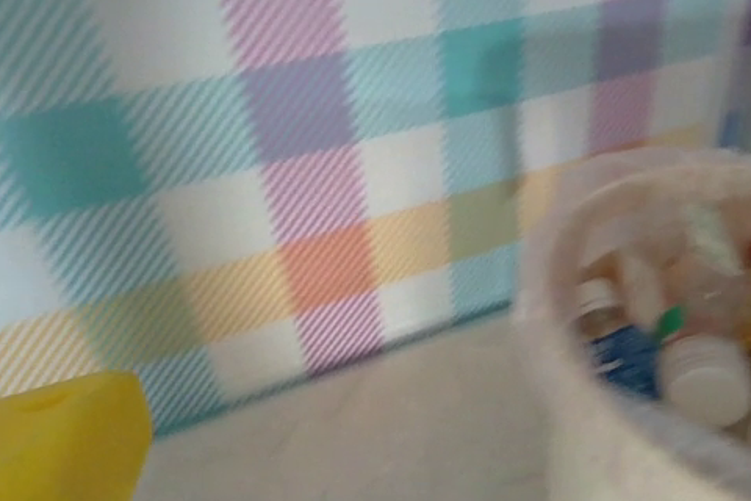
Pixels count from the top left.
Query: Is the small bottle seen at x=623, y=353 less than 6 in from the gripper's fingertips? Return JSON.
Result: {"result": false}
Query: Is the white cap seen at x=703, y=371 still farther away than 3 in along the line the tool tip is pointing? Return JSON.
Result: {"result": true}
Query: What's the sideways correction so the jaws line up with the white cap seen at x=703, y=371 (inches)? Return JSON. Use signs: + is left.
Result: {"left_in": -4.6}
